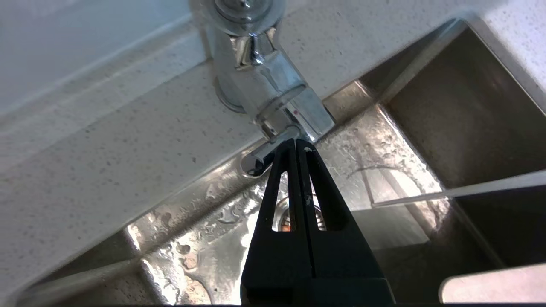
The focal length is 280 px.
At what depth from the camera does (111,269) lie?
35.0 centimetres

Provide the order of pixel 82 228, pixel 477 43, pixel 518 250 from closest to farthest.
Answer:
pixel 82 228
pixel 477 43
pixel 518 250

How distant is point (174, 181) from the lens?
23.6 cm

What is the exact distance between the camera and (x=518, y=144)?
1.069 ft

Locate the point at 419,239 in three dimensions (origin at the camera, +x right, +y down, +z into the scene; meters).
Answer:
(0.241, 0.135, 0.453)

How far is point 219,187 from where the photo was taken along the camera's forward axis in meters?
0.435

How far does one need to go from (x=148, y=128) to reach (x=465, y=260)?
51.2 cm

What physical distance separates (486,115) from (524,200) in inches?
5.07

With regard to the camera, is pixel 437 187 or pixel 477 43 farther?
pixel 437 187

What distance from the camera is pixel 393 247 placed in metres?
0.449

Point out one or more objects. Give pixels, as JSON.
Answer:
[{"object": "short lever", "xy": [266, 154]}]

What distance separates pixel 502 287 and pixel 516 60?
0.228 m

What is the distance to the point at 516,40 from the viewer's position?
293mm

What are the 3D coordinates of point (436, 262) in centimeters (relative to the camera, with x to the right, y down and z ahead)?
(26.6, 17.1, 44.7)

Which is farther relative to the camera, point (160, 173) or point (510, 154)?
point (510, 154)

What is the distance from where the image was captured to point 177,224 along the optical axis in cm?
42.1

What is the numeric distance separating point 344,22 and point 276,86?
15.8 cm

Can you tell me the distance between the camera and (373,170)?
1.531 feet
